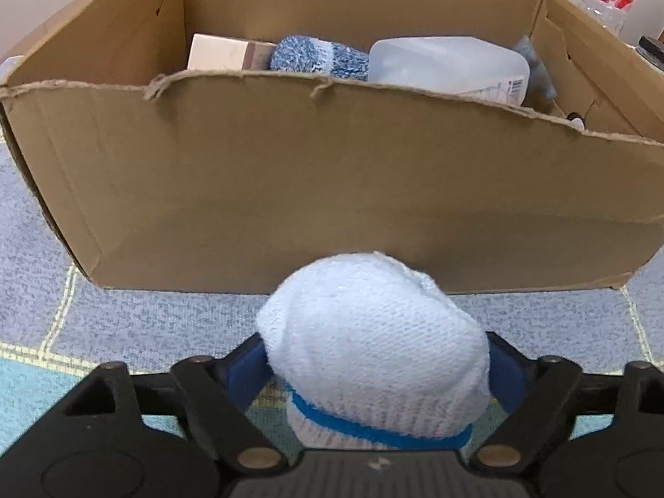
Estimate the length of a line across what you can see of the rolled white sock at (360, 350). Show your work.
Real size: about 6.9 cm
Opposite edges: (267, 352), (488, 349)
Apparent size = sqrt((488 - 267)^2 + (352 - 349)^2) = 221 px
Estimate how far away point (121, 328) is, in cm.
14.6
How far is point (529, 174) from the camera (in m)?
0.12
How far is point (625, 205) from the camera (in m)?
0.14
